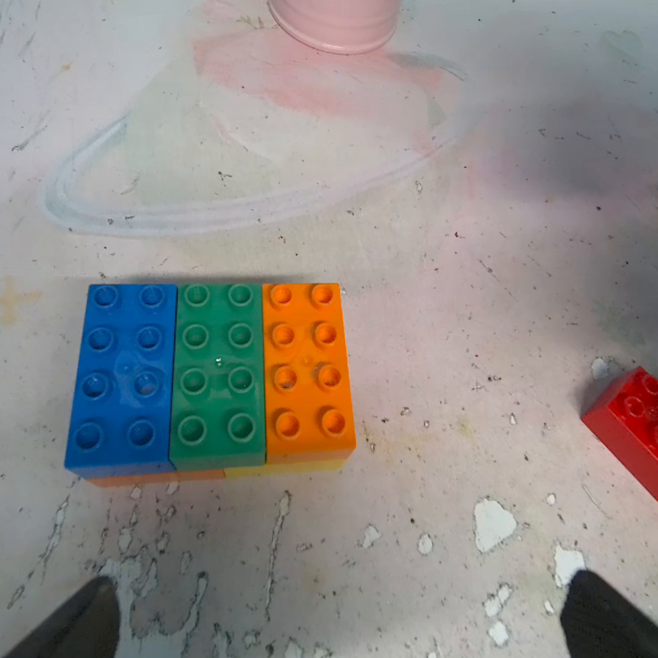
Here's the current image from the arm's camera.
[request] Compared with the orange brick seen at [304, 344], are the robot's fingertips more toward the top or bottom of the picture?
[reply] The robot's fingertips are nearer the bottom of the picture than the orange brick seen at [304, 344].
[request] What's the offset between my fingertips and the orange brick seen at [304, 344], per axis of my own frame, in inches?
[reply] The fingertips need to go 0.6 inches left, 0.0 inches up and 3.5 inches forward.
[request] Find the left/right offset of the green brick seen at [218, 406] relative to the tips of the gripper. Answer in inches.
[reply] From here, 1.7 inches left.
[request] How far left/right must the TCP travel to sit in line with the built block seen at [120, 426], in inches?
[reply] Roughly 3.0 inches left for the built block seen at [120, 426].
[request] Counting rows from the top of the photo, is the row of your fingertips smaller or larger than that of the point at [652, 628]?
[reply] The row number is smaller for the fingertips.
